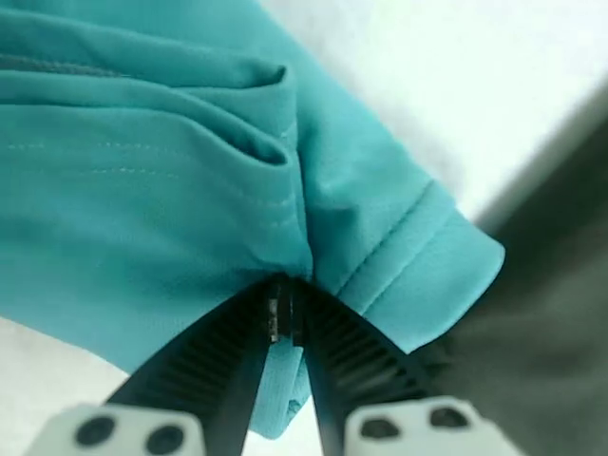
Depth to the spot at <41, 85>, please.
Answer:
11.2 cm
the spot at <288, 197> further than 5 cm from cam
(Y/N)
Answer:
Y
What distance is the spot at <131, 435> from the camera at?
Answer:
6.9 cm
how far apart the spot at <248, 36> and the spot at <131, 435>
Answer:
9.2 cm
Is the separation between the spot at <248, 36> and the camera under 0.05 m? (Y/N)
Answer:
N
